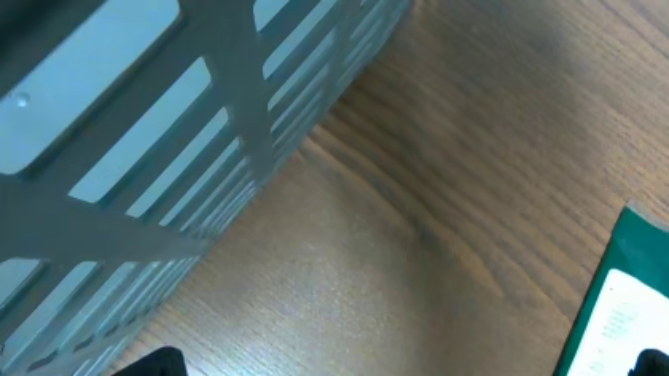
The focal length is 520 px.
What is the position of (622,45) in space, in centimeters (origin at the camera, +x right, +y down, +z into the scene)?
(18.8, -9.4, 31.7)

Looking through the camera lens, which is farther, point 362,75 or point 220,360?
point 362,75

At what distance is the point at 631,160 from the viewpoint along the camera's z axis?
0.990 feet

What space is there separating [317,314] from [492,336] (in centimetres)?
9.8

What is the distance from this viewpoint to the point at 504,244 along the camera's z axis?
28.9cm

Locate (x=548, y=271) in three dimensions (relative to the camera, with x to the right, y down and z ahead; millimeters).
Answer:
(125, 49, 287)

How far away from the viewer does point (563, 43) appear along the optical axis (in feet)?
1.035

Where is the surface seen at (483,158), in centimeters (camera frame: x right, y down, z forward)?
(8.8, -1.8, 29.9)

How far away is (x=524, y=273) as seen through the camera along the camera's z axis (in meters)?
0.286

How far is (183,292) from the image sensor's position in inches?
11.02

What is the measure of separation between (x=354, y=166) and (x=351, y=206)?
2.3 centimetres

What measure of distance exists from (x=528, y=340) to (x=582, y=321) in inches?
1.34

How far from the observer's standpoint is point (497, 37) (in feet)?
1.030

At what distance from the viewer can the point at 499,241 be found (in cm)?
28.9

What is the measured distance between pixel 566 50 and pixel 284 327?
0.788 ft

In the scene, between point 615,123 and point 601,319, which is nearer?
point 601,319

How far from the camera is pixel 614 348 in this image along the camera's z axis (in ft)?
0.891

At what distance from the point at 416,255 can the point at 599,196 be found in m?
0.120

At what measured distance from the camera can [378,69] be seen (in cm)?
30.8
